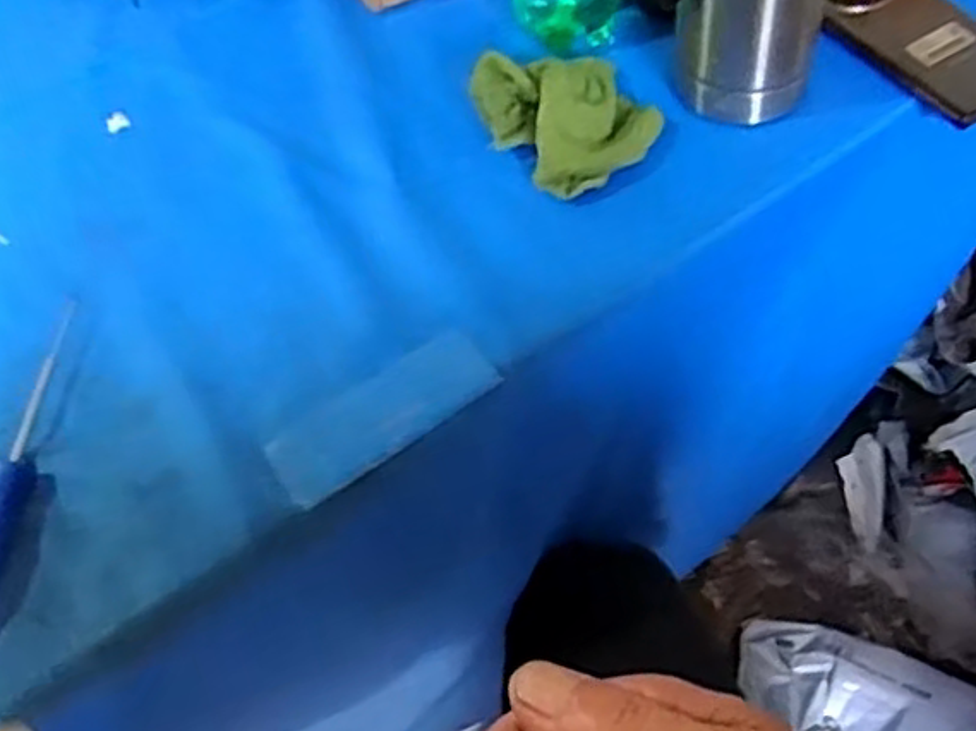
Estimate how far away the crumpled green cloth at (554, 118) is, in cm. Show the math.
Edge pixels: (478, 116), (663, 116)
True span ≈ 10.2 cm
Span in the image = 663 − 478 = 185 px
Focal length ≈ 1030 px
Distance from the camera = focal length × true span ÷ span in the image = 1030 × 10.2 ÷ 185 = 56.8 cm
